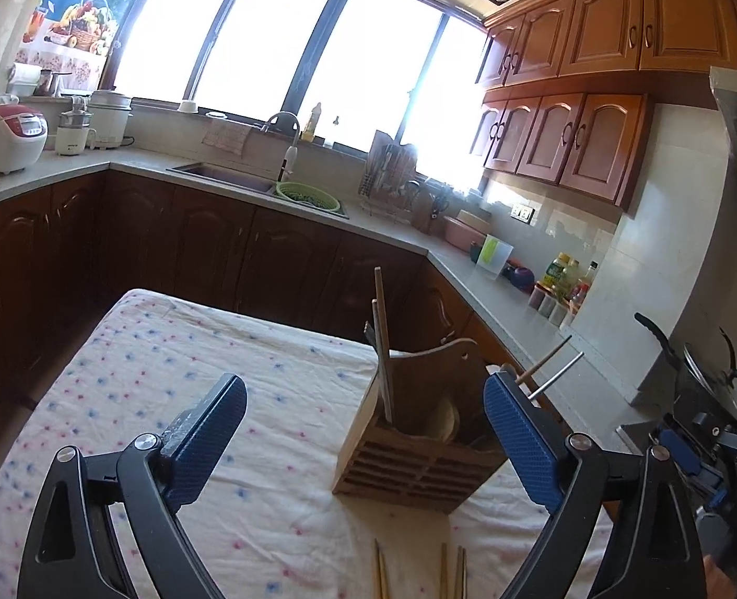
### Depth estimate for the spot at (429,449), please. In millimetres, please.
256 millimeters

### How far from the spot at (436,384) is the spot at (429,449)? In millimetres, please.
65 millimeters

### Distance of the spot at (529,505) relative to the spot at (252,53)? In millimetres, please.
2223 millimeters

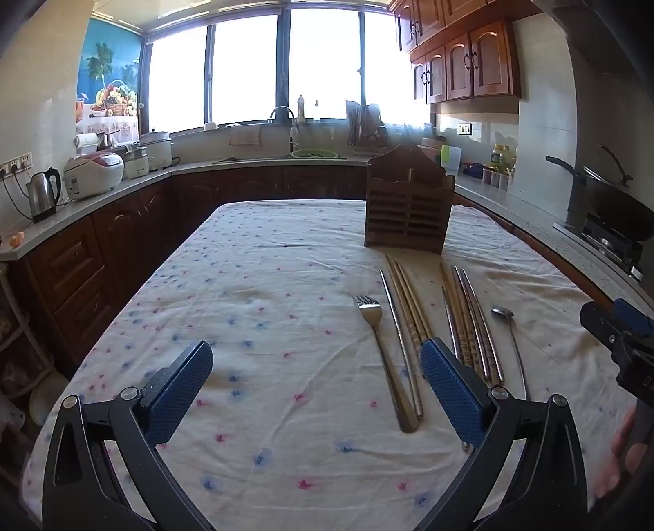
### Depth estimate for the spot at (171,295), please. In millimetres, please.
285 millimeters

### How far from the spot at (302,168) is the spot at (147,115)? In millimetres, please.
1738 millimeters

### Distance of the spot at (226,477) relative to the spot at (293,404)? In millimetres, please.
76 millimeters

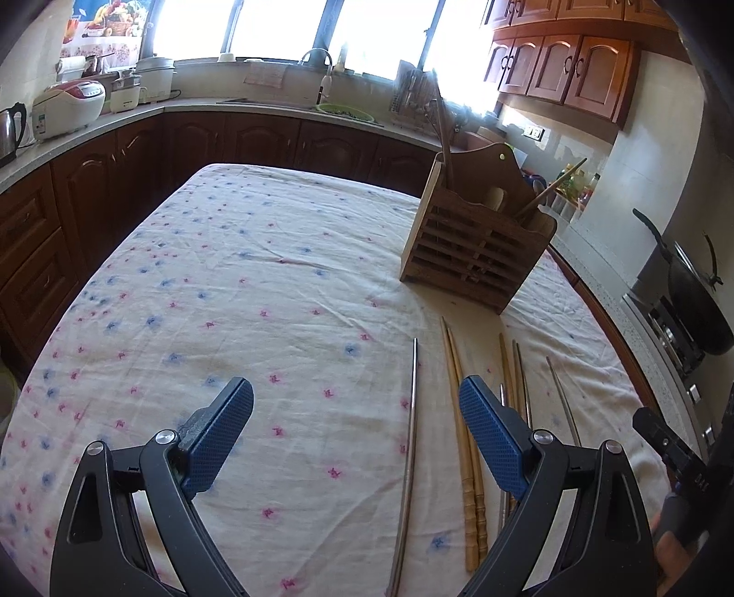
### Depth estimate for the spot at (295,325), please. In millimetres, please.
230 millimeters

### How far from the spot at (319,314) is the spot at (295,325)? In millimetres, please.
25 millimeters

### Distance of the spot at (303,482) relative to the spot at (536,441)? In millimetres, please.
130 millimeters

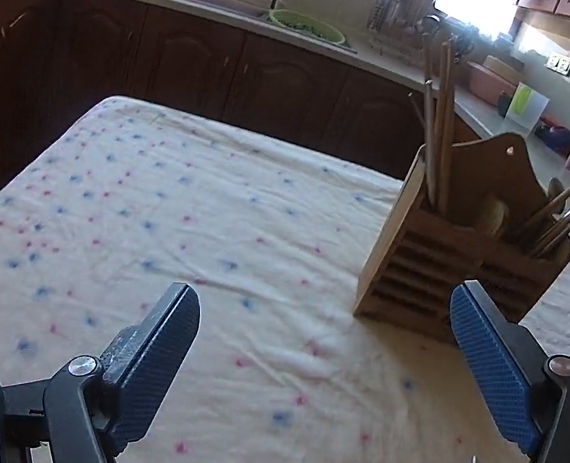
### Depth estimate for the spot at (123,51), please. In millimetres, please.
1180 millimeters

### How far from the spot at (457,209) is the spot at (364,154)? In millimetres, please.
1096 millimeters

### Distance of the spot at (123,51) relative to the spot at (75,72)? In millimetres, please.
220 millimeters

